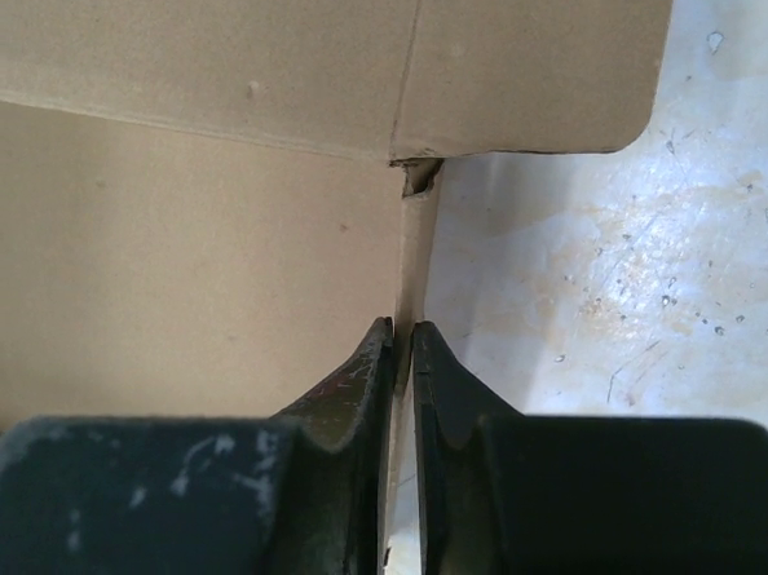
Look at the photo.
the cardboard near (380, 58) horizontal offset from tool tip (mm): left 4
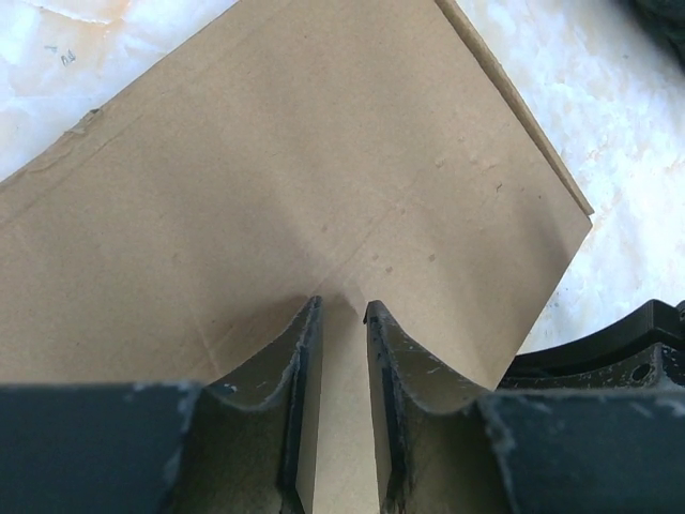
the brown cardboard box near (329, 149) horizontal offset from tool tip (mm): left 9
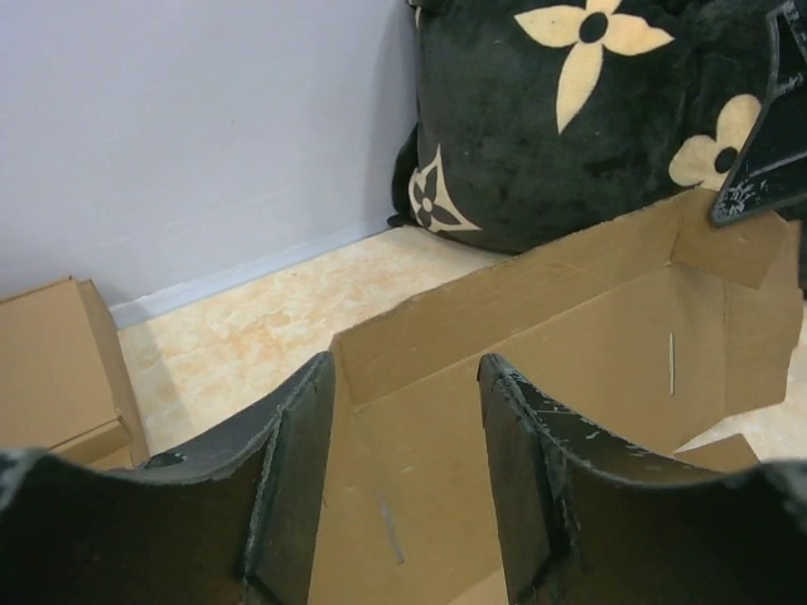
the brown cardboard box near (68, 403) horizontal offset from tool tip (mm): left 270
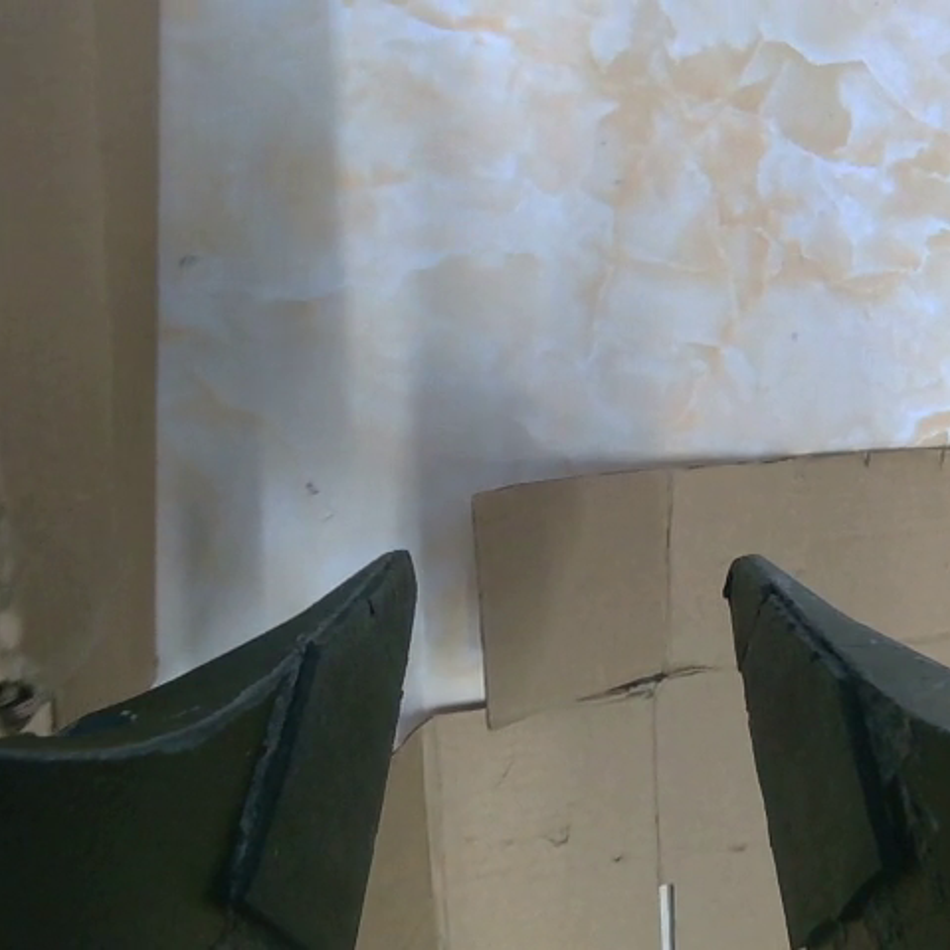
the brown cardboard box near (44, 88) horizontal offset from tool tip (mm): left 75
